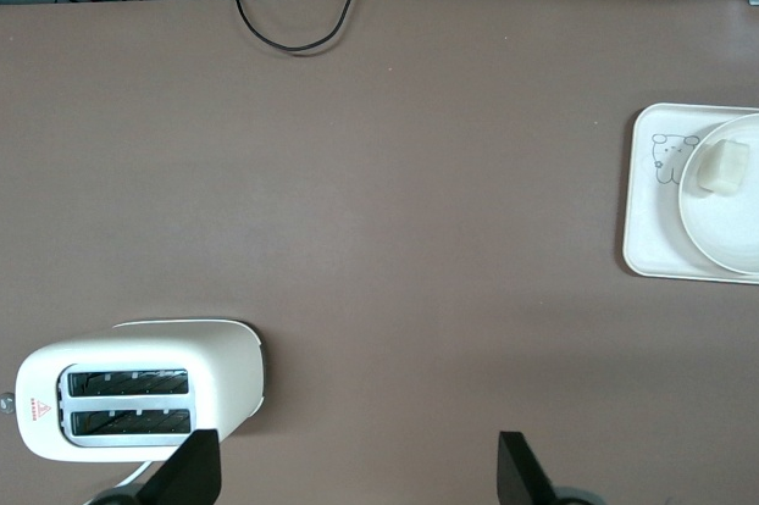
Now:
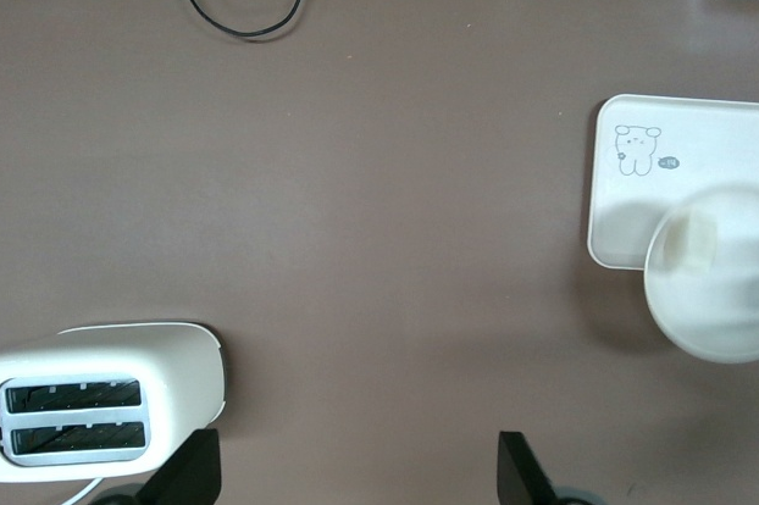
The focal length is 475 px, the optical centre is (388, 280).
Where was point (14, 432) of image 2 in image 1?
[73, 414]
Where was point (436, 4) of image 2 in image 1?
[474, 18]
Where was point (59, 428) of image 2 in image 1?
[112, 413]
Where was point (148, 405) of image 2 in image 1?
[194, 394]
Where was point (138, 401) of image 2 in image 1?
[185, 390]
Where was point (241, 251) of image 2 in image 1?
[282, 254]
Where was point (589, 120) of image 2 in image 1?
[626, 128]
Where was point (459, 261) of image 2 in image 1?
[493, 267]
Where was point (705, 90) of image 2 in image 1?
[747, 99]
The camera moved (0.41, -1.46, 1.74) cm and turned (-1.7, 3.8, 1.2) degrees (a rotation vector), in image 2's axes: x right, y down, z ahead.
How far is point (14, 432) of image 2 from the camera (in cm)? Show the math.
In image 1: (73, 414)
Lens distortion: small
Corrected for the turn = (73, 414) rotated by (1.7, -3.8, -1.2) degrees = (31, 412)
Shift in y = 412 - 432 = -20 px
Pixels from centre = 412 - 280 = 132 px
Depth = (focal length * move down - pixels from centre * move ahead) / shift = (475 * (-1.46) - 132 * 1.74) / (-20) = (-693.5 - 229.68) / (-20) = -923.18 / (-20) = 46.2 cm
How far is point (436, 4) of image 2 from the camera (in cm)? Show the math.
In image 1: (474, 18)
Lens distortion: small
Corrected for the turn = (474, 18) rotated by (1.7, -3.8, -1.2) degrees = (437, 0)
Shift in y = 0 - 4 = -4 px, too small to triangulate
Depth ≈ 58.8 cm
